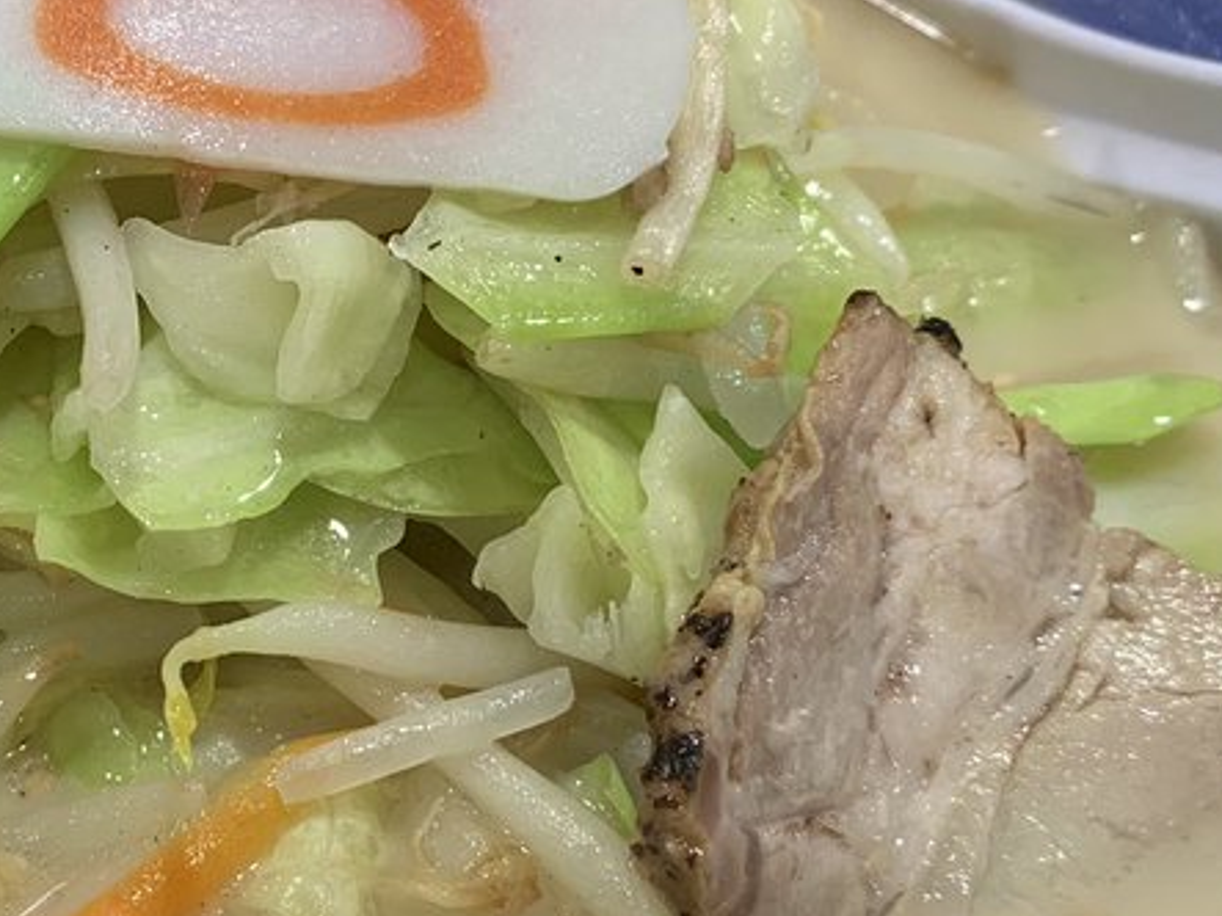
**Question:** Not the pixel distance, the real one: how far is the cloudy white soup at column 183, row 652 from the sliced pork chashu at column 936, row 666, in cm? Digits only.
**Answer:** 5.2

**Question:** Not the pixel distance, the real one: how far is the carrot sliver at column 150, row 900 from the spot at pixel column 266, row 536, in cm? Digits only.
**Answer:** 2.6

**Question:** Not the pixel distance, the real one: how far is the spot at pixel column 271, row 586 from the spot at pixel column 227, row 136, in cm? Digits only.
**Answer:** 3.1

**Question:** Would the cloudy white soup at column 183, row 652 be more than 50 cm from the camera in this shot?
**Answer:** no

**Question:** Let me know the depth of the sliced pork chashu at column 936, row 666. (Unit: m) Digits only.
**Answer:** 0.219

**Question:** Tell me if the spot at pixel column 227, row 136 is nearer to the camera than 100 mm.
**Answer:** no

